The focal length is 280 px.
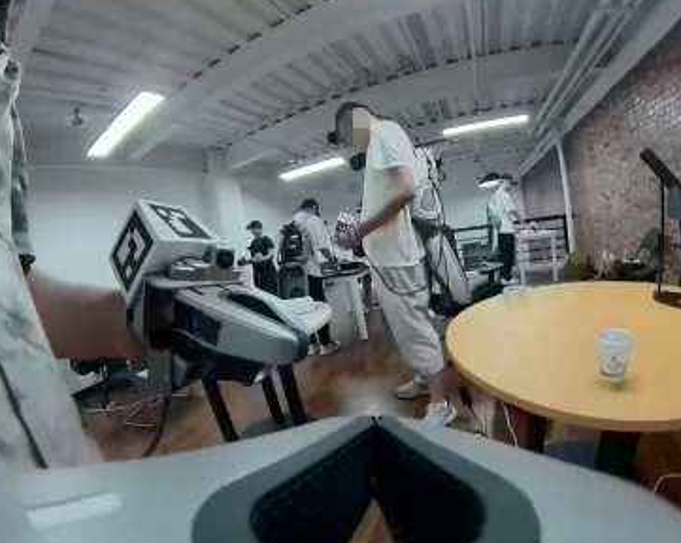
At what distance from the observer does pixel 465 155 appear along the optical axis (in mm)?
4300

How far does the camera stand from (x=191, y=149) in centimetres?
370.6

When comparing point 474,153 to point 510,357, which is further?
point 474,153

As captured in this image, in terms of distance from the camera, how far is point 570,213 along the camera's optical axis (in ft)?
11.121

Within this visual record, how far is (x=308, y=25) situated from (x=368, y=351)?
2706 mm

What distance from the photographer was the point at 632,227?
6.269ft

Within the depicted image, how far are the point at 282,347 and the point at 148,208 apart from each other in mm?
161

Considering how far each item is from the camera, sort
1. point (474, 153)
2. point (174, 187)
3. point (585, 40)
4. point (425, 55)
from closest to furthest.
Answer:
point (585, 40) < point (425, 55) < point (174, 187) < point (474, 153)

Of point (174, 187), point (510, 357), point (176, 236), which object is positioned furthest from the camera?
point (174, 187)

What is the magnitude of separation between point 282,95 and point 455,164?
9.943 feet

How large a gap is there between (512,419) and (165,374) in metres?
1.604

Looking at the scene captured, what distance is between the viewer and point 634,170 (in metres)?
1.728

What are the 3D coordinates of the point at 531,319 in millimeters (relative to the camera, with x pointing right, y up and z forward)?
(594, -152, 767)

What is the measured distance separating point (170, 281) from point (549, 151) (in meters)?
5.243

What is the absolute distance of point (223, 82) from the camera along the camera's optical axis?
6.888 ft

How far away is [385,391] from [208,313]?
191.1 cm

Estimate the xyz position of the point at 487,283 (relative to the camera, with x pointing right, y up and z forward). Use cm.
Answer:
(103.3, -8.5, 184.0)

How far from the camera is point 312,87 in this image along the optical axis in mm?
2821

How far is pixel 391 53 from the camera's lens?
2332mm

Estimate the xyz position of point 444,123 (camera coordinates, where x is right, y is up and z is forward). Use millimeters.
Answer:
(1550, 2318, 3943)

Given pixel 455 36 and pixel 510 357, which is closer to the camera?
pixel 510 357

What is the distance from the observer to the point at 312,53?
7.304ft

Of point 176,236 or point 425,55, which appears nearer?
point 176,236
